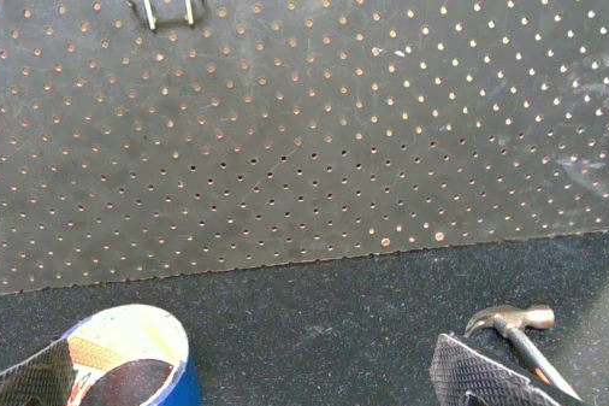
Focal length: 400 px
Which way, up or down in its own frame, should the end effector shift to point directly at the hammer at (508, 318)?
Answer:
down
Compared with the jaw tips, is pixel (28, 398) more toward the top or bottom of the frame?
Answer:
bottom
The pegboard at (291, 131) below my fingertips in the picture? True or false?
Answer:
false
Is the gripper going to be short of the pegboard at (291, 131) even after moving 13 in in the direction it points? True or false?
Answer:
false
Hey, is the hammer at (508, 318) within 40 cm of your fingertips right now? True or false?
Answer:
true
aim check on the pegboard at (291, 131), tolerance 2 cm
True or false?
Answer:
false
